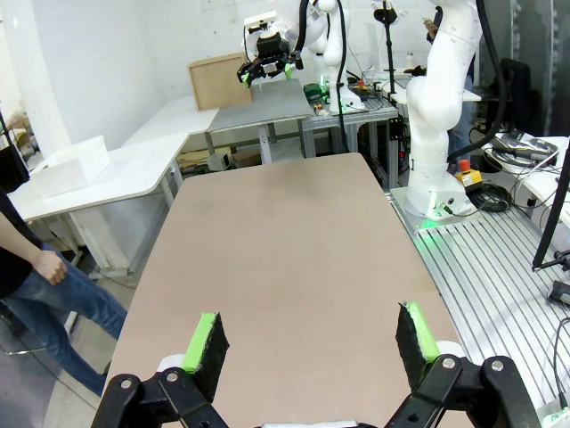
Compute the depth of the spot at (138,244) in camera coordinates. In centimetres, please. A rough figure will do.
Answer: 227 centimetres or so.
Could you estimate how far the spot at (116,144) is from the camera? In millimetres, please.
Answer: That's 2112 millimetres.
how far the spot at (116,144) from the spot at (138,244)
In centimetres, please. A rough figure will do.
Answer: It's about 77 centimetres.
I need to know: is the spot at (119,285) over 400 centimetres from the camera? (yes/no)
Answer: no
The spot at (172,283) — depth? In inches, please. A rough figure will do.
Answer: 25 inches from the camera.
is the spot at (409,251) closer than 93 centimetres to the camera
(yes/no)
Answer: yes
